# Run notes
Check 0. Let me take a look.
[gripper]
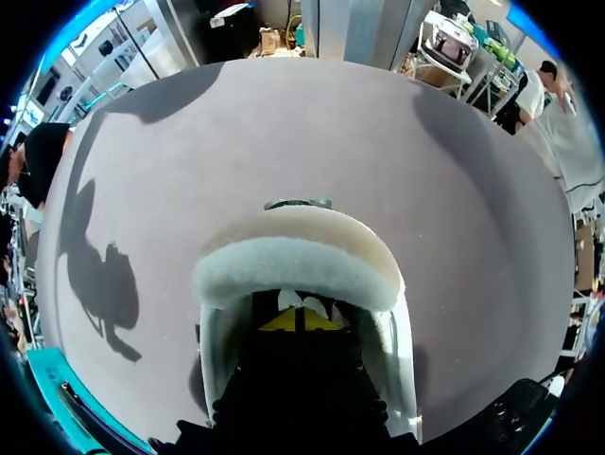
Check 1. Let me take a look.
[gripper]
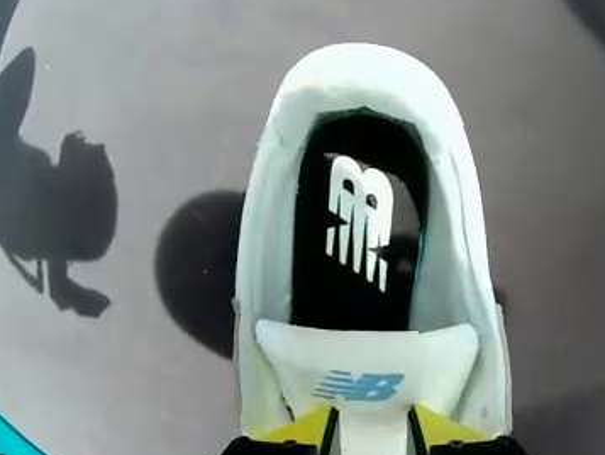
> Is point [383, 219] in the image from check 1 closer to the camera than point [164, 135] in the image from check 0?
Yes.
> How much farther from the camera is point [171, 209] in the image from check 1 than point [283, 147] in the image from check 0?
0.052 m.
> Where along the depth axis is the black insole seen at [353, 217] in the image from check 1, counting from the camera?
0.154 m.
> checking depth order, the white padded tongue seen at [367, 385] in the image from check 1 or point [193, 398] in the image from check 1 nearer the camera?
The white padded tongue seen at [367, 385] in the image from check 1.
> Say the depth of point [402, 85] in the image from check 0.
0.191 m.
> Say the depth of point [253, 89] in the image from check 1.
0.210 m.
